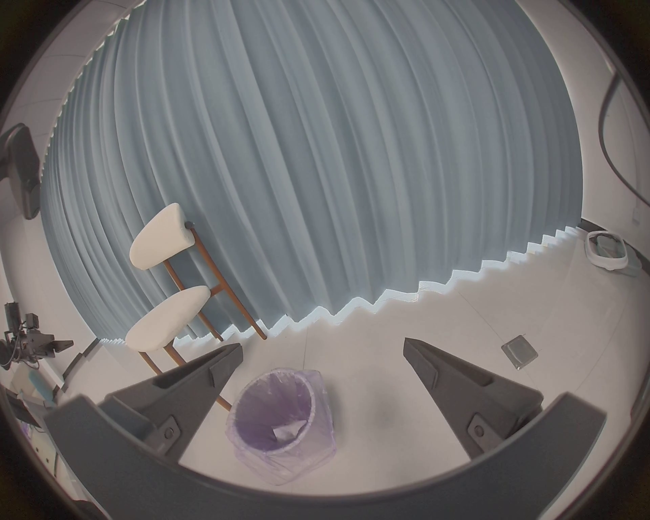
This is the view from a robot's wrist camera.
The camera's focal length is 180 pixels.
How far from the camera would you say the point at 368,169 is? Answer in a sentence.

The distance between the camera and the point at 368,169 comes out to 63.5 centimeters.

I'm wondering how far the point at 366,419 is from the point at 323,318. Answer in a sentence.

The segment joining the point at 323,318 and the point at 366,419 has a length of 55.7 centimeters.

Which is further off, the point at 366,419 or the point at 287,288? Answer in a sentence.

Between the point at 366,419 and the point at 287,288, the one lying at greater depth is the point at 287,288.

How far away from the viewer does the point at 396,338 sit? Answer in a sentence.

Measured from the camera, the point at 396,338 is 67.0 centimeters away.

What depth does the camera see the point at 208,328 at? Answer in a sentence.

The distance between the camera and the point at 208,328 comes out to 93.1 centimeters.

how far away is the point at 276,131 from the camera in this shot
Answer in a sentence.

Relative to the camera, the point at 276,131 sits at a depth of 52.6 centimeters.

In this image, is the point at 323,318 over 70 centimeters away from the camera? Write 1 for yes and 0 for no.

1

